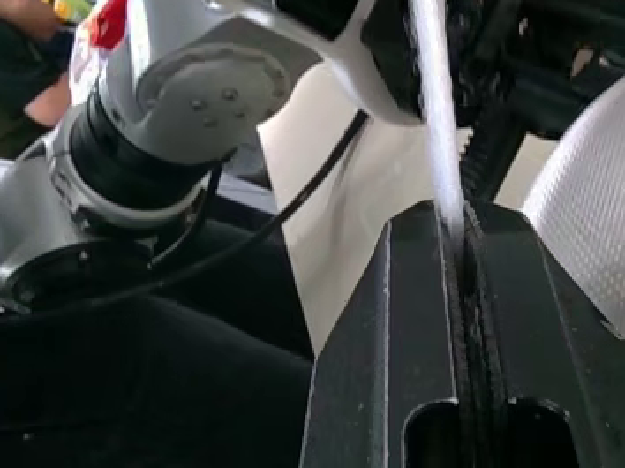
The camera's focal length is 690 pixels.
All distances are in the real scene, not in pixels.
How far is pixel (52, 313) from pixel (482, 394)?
28.9 centimetres

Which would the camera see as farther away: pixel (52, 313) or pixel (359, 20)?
Pixel (52, 313)

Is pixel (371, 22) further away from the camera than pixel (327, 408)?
Yes

